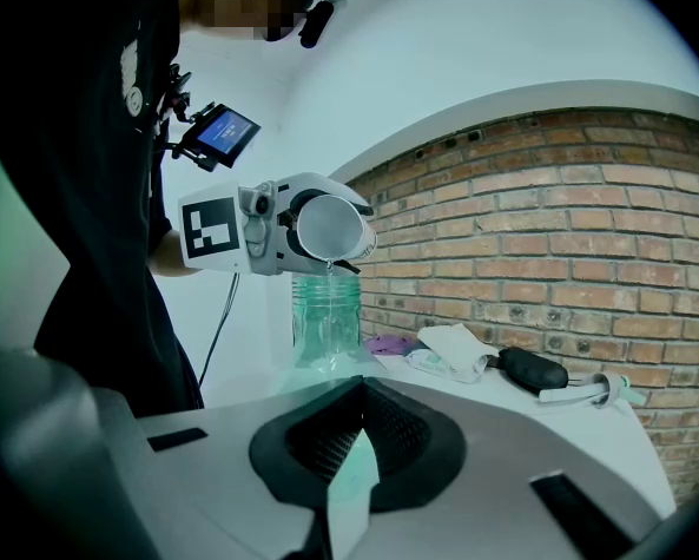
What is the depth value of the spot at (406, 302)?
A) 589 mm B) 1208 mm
A
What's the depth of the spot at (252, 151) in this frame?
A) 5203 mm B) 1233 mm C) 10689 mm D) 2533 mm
B
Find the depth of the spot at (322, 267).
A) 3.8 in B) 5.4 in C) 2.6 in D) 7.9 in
D
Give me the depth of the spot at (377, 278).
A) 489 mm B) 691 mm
B
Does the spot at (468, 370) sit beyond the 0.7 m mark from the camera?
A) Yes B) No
B
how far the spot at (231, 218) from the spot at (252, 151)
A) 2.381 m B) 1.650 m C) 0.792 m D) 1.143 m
B
